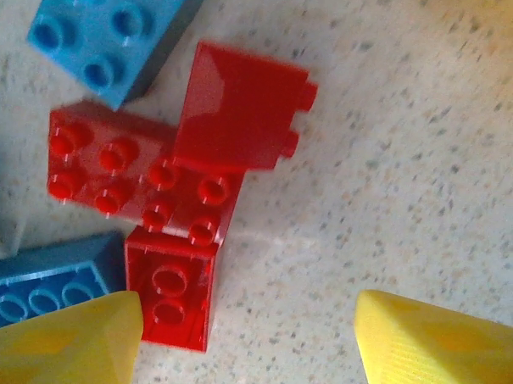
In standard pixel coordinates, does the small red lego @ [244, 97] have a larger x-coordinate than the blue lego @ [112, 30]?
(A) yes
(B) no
A
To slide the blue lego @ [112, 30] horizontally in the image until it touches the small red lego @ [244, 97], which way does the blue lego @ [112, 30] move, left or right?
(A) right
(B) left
A
